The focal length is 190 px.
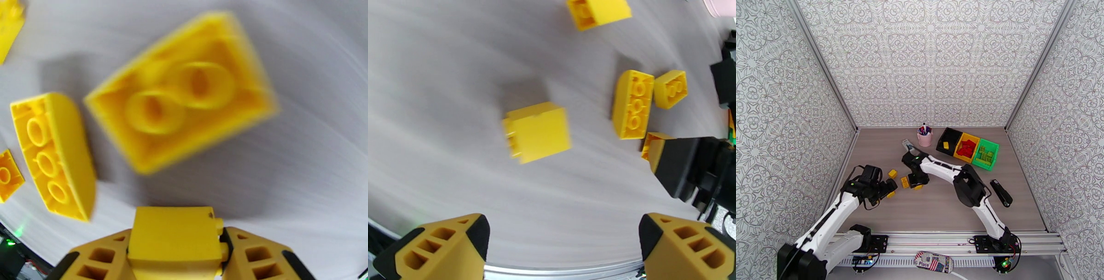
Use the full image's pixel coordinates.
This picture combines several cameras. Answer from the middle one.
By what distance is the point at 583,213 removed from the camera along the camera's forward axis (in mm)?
214

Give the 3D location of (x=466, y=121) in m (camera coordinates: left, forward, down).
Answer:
(0.071, 0.139, -0.011)

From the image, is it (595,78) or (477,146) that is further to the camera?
(595,78)

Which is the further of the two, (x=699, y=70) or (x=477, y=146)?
(x=699, y=70)

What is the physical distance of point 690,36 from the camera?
0.207 m

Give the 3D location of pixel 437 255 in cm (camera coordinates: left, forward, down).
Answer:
(4.3, 4.7, 4.2)

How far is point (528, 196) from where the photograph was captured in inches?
7.04

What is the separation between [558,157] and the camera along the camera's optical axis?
0.179 metres

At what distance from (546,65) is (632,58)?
0.093 m

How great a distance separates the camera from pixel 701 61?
0.232 metres

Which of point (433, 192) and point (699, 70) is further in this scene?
point (699, 70)

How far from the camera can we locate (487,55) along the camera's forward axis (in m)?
0.130

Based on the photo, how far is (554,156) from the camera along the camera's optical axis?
0.177 m

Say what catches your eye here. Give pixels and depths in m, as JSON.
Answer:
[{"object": "loose yellow brick", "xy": [537, 132], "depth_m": 0.131}]

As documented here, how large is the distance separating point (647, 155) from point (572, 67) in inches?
5.49

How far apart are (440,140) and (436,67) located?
0.058 meters

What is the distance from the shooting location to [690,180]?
0.452 feet

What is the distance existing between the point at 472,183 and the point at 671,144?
18.2 centimetres
